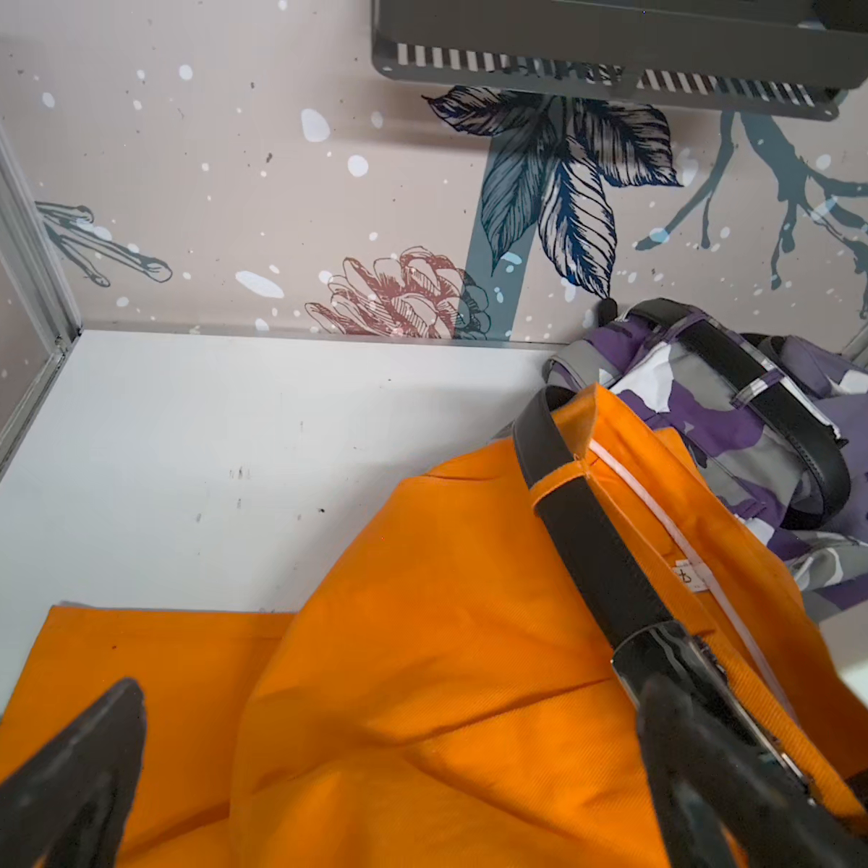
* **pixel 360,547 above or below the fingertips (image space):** above
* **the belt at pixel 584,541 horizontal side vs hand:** right
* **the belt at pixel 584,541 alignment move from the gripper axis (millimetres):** right by 114, then down by 95
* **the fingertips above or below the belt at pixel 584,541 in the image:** below
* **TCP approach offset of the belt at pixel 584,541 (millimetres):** 160
